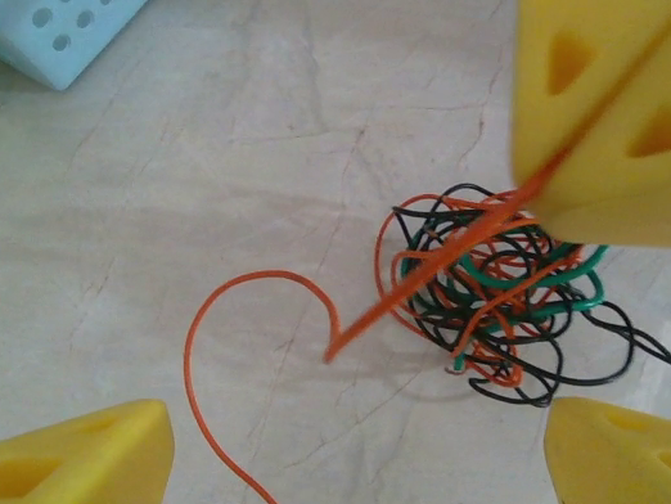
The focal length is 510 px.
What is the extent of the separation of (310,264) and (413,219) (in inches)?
1.84

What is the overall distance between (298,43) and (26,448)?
20.8cm

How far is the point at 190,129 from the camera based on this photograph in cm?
22.5

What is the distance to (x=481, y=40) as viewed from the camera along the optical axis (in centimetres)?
23.5

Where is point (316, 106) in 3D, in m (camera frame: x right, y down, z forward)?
(-0.008, -0.066, 0.227)

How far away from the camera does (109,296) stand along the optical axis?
0.672 feet

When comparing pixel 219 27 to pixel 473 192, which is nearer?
pixel 473 192

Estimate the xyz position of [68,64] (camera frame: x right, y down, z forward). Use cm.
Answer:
(-11.7, -8.2, 22.1)

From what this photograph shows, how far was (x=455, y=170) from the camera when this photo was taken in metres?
0.217

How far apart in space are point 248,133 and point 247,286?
0.227 ft

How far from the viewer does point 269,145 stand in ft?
0.728

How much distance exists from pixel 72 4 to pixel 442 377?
0.687 feet

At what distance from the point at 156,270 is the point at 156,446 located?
12.6 cm

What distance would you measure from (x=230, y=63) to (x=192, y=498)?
18.3cm

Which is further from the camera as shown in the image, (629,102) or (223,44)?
(223,44)

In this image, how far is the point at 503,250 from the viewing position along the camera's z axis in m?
0.189

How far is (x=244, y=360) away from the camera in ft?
0.645

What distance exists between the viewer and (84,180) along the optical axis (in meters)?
0.219

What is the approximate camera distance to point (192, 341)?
7.84 inches

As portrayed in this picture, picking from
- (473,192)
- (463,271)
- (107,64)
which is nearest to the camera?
(463,271)

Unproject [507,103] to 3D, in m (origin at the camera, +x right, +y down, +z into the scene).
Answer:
(0.079, -0.068, 0.225)

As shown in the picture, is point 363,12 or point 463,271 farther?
point 363,12

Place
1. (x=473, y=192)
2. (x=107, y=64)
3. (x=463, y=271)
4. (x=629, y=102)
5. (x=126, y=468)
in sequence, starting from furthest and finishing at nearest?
(x=107, y=64) → (x=473, y=192) → (x=463, y=271) → (x=126, y=468) → (x=629, y=102)
